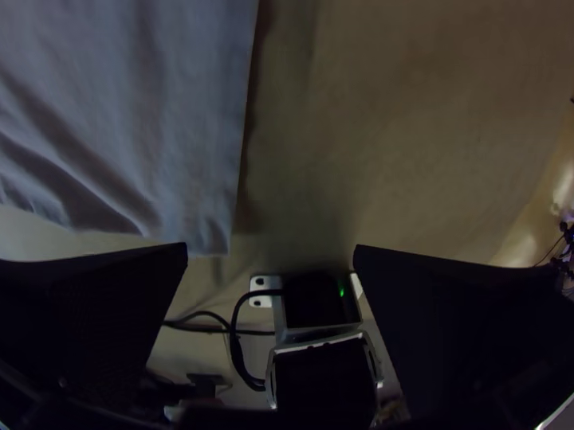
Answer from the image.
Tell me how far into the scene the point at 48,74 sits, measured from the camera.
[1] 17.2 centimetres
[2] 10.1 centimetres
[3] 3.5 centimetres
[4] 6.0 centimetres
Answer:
[2]
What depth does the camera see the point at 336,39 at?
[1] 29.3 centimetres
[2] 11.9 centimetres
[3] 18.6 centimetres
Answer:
[2]
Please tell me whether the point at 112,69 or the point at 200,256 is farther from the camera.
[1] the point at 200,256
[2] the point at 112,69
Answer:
[1]
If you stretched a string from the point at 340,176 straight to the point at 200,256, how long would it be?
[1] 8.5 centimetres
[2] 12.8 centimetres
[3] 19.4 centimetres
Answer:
[2]
